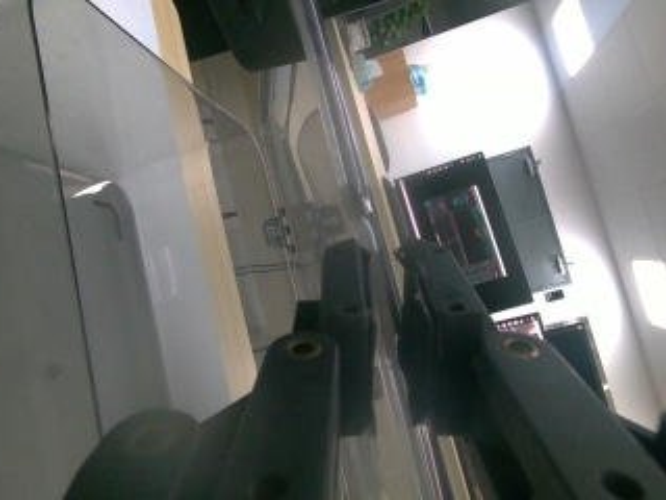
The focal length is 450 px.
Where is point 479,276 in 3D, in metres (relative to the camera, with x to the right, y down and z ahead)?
(0.552, 0.098, 1.688)

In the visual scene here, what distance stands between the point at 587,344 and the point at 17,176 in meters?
4.088

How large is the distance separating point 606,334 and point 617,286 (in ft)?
1.346

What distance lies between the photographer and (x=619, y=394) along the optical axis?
3.712 m

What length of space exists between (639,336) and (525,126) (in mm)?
1994

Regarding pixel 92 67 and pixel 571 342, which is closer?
pixel 92 67

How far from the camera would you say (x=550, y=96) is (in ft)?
12.397

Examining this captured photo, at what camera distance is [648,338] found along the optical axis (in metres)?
3.634

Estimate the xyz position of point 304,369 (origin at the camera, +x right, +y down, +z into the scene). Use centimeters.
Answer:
(-0.4, 1.7, 6.5)

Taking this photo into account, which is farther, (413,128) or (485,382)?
(413,128)

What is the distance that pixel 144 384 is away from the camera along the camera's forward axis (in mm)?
271

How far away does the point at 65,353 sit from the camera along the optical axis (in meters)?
0.224

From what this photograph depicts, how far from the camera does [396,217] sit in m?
1.756

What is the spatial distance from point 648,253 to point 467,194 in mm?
2422

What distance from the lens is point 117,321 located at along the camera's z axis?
0.869 feet

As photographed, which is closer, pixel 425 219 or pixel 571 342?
pixel 425 219

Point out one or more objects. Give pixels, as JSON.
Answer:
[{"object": "lid", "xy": [381, 313]}]

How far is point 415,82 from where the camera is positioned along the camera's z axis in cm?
401.0
